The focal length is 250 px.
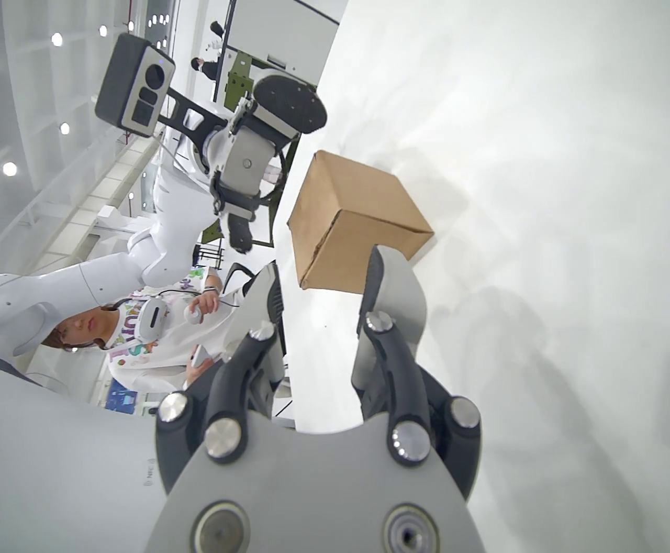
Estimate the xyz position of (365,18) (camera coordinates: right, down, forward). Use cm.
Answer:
(4.6, -33.0, 32.1)

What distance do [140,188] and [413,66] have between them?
266.63 inches

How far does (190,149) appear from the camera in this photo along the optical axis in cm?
30.4

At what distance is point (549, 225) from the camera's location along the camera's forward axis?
0.12m

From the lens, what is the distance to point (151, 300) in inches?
33.28

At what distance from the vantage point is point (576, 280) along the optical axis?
0.341 feet

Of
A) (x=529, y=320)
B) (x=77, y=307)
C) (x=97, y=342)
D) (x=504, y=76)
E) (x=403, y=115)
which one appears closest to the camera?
(x=529, y=320)

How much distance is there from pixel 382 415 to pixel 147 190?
688.7cm

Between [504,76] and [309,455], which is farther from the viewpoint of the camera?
[504,76]

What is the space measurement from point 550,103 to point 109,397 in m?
6.02

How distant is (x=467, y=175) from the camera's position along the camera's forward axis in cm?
16.4

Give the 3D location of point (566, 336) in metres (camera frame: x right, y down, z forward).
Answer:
(0.105, 0.034, 0.105)

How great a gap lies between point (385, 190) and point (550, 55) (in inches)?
4.81

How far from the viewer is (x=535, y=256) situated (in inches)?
4.77

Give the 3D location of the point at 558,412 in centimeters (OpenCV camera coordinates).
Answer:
(10.2, 6.8, 10.2)

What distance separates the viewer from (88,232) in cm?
440.3

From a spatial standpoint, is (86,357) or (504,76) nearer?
(504,76)

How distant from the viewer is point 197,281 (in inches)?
39.72

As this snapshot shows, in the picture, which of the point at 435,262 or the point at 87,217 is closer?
the point at 435,262

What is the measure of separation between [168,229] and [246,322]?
43.7 centimetres

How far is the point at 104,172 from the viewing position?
5.06 m

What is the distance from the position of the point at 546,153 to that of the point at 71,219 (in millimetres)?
6589

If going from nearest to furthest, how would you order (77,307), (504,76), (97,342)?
1. (504,76)
2. (77,307)
3. (97,342)
